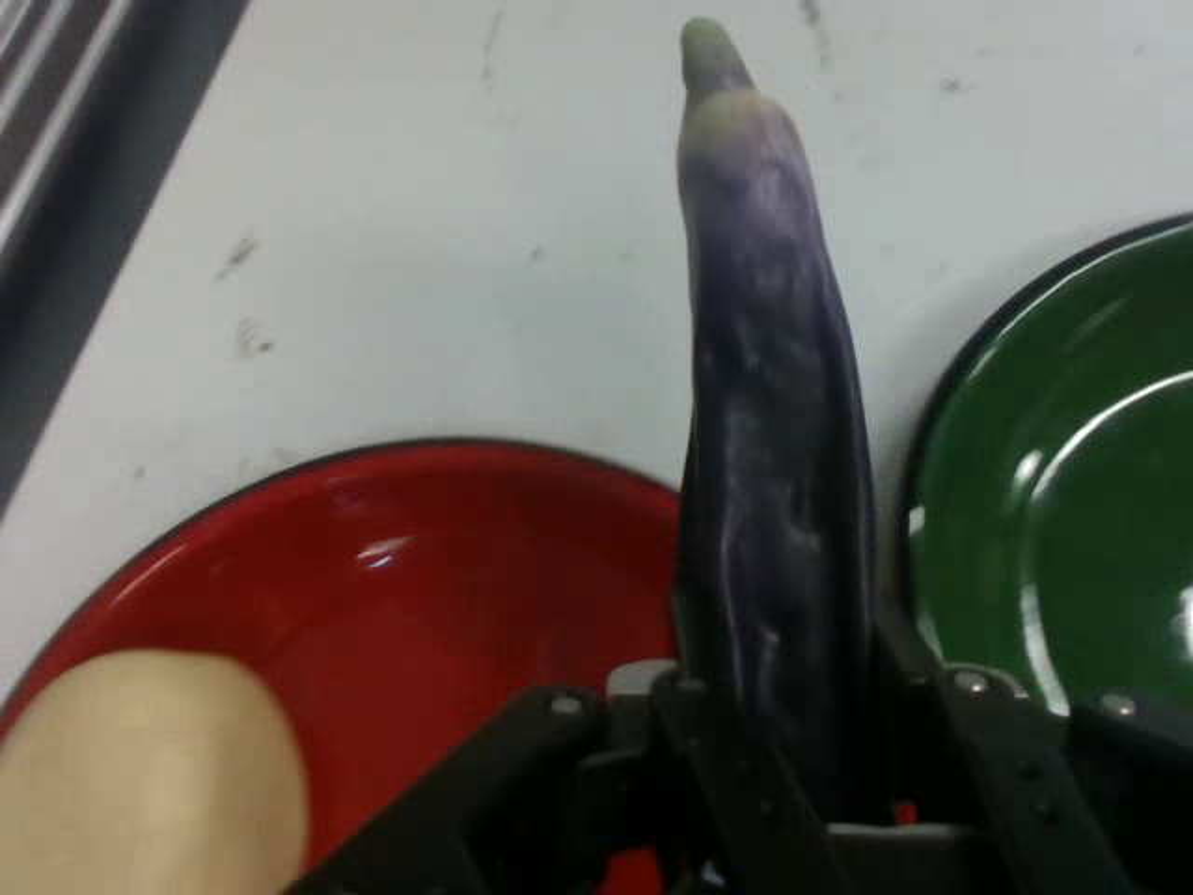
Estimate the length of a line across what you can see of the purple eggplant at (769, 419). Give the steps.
True size ≈ 2.5 cm
Endpoints: (693, 419), (864, 419)
Apparent size = 864 − 693 = 171 px
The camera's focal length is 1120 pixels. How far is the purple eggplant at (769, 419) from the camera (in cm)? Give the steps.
Distance = focal length × true size ÷ apparent size = 1120 × 2.5 ÷ 171 = 16.4 cm
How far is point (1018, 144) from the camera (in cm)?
36.5
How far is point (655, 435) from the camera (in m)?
0.338
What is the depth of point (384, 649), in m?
0.315
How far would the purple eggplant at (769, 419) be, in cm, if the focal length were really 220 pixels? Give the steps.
Distance = focal length × true size ÷ apparent size = 220 × 2.5 ÷ 171 = 3.2 cm
